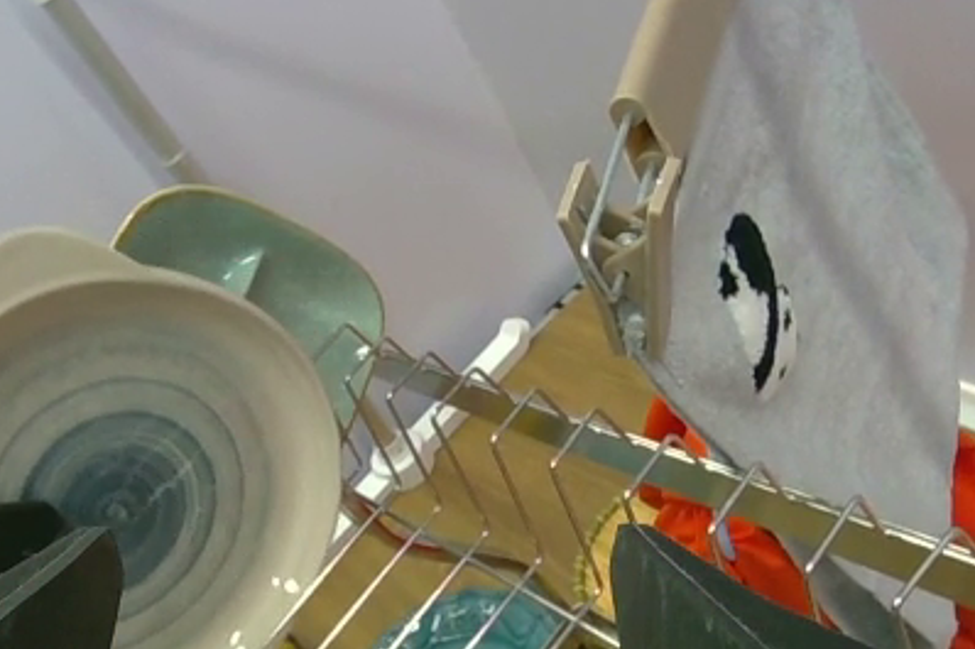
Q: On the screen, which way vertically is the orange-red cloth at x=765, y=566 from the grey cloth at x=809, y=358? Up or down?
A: down
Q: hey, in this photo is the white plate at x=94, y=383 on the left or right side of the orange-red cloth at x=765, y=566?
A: left
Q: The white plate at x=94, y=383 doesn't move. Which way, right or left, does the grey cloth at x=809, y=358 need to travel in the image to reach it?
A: left
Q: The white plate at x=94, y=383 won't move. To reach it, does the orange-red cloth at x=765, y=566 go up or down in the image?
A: up
